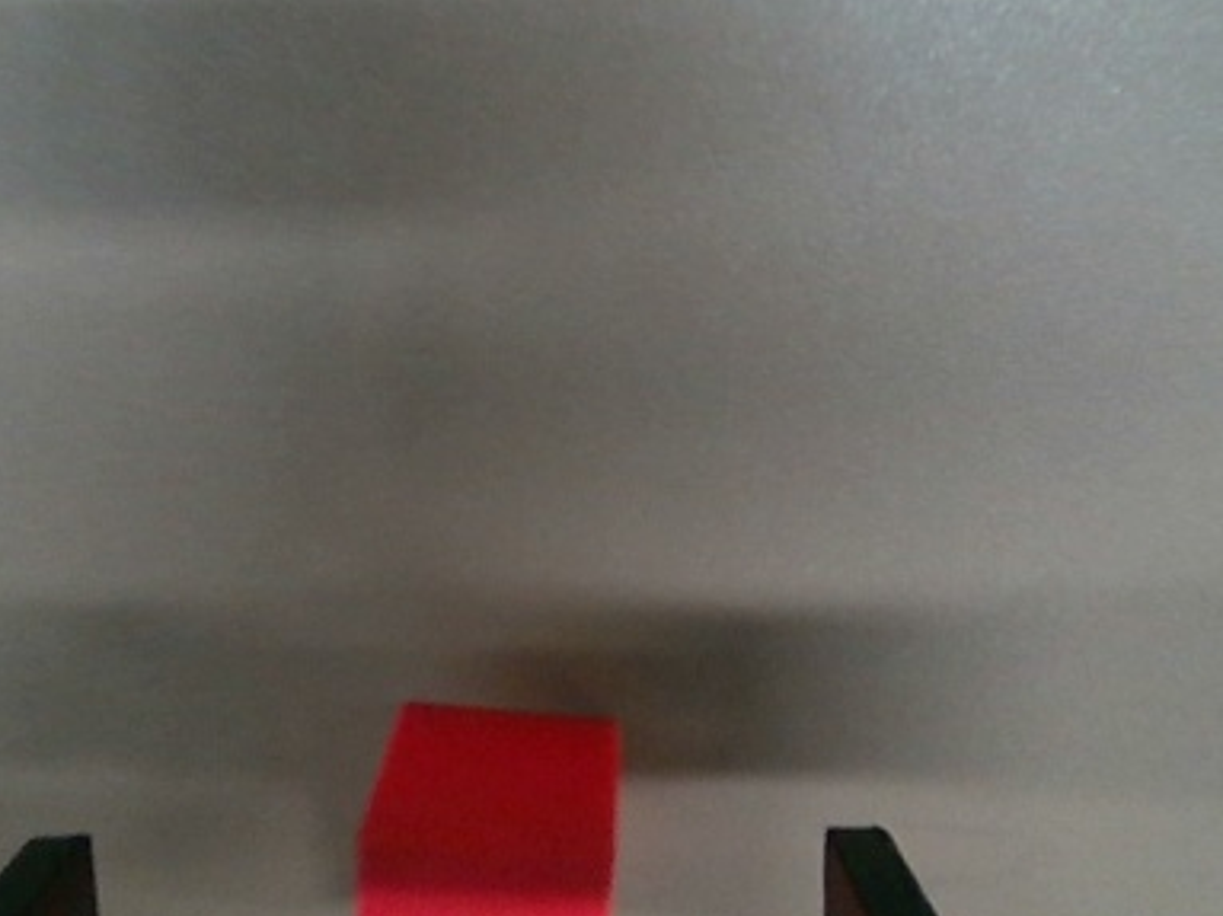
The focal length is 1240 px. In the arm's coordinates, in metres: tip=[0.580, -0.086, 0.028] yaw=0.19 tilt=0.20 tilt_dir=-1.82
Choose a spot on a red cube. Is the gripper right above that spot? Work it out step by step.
Red cube: pixel (490, 815)
Going straight down, the gripper lands at: (465, 844)
Error right in the picture ≈ 0.003 m
Error up in the picture ≈ 0.000 m
Picture right, in the arm's axes = (cos(yaw), sin(yaw)) = (cos(0.19), sin(0.19)) = (0.982, 0.189)
Picture up, in the arm's axes = (-sin(yaw), cos(yaw)) = (-0.189, 0.982)
Move = error right × picture right + error up × picture up = 0.003 × (0.982, 0.189) + 0.000 × (-0.189, 0.982) = (0.003, 0.001) m
Target = tip + move = (0.580, -0.086) + (0.003, 0.001) = (0.583, -0.085) m
Length of the move = √(0.003² + 0.001²) = 0.003 m
Lined up (within 0.02 m)? 0.003 < 0.02, so yes
